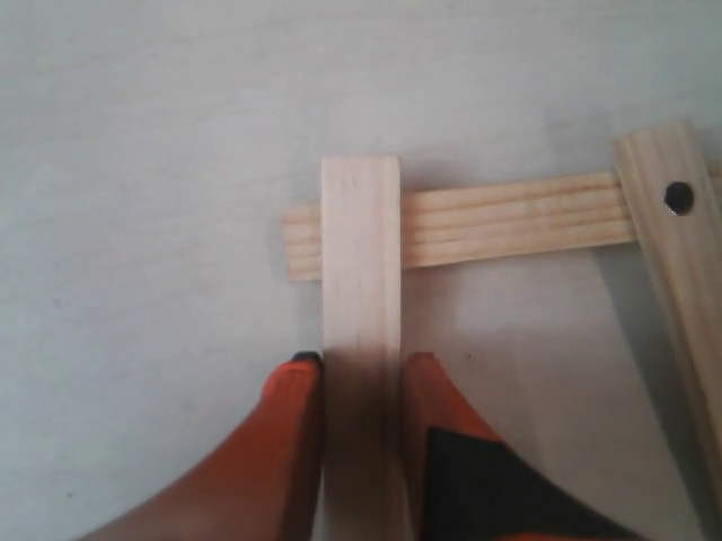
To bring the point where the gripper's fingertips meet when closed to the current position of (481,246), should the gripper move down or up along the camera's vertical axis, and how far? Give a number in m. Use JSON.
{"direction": "up", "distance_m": 0.032}

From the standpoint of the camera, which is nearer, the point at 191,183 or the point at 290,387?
the point at 290,387

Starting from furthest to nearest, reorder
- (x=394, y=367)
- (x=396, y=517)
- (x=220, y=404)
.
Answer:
1. (x=220, y=404)
2. (x=394, y=367)
3. (x=396, y=517)

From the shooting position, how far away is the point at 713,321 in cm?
12.1

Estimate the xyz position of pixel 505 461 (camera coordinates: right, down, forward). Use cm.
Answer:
(2.0, 2.9, 7.4)

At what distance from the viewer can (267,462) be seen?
7.5 cm

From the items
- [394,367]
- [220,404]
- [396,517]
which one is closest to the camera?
[396,517]

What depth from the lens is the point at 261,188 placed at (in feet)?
0.466

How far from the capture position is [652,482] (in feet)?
0.451

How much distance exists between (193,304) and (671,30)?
0.153 m

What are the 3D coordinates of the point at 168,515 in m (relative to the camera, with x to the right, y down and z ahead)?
(-0.021, 0.029, 0.061)

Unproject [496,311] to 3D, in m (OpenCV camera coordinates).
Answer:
(0.035, 0.017, 0.142)

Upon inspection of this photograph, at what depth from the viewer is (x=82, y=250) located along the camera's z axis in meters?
0.135

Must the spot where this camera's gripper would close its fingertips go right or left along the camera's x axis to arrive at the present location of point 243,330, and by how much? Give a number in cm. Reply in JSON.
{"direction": "left", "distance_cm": 3.0}

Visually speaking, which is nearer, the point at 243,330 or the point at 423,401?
the point at 423,401

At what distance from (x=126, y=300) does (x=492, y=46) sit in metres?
0.117

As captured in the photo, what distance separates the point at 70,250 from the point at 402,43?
0.101 m

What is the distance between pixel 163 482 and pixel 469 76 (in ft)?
0.421

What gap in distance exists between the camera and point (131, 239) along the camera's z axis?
0.137 metres

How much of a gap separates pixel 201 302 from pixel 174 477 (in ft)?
0.133

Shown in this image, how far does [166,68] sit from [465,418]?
115 millimetres

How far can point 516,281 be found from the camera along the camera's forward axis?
0.144 metres

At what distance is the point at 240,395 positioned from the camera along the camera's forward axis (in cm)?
13.4

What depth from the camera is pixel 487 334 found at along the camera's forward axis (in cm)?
14.1

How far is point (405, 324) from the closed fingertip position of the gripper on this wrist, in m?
0.025

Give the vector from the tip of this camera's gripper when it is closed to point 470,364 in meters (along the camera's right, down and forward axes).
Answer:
(0.026, -0.002, 0.019)

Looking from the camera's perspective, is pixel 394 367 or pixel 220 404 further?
pixel 220 404
